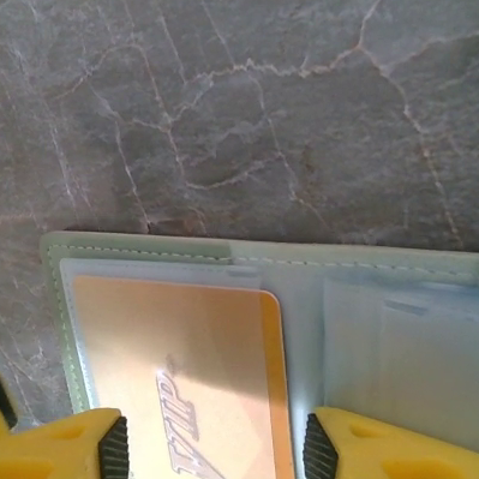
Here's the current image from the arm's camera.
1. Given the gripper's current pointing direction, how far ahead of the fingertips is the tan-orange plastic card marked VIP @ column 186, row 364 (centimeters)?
1.6 centimeters
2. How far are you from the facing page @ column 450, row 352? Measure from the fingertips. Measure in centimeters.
4.6 centimeters
